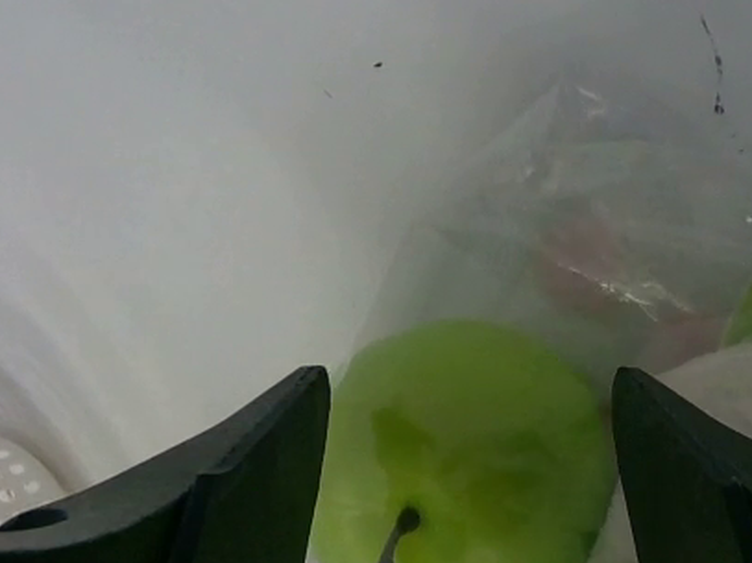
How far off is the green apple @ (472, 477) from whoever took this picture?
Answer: 6.4 in.
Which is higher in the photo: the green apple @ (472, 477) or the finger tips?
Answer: The finger tips.
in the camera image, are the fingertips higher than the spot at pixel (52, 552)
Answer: Yes.
